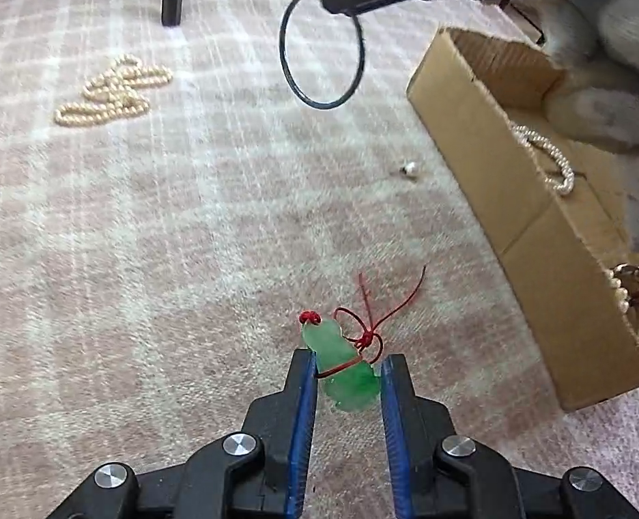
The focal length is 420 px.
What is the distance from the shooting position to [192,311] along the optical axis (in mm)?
169

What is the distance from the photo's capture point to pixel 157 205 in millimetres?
191

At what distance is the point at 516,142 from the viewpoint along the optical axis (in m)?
0.199

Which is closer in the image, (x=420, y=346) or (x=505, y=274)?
(x=420, y=346)

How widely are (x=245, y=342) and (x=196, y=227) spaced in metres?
0.060

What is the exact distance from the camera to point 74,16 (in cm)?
25.7

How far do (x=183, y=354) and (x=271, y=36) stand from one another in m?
0.256

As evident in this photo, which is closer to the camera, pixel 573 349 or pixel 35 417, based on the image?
pixel 35 417

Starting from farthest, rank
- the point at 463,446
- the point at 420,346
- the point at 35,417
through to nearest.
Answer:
the point at 420,346, the point at 35,417, the point at 463,446

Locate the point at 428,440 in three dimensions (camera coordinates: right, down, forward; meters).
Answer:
(0.022, 0.037, 0.078)

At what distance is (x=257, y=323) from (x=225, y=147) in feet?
0.340

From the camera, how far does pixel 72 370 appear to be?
14.2 centimetres

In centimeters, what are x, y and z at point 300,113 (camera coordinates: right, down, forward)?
(-1.3, -9.3, 25.5)

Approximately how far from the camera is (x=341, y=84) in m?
0.285

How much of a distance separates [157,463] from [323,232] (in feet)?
0.433

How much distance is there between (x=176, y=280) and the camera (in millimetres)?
174

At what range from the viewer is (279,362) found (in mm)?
169
